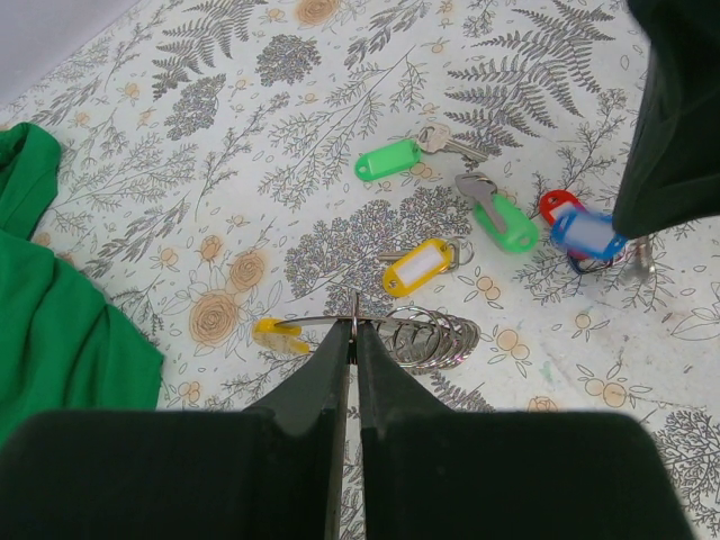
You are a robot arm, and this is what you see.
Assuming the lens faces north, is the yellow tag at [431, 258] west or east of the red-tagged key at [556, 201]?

west

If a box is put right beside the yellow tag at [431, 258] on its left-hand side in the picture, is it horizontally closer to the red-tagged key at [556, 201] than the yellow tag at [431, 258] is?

no

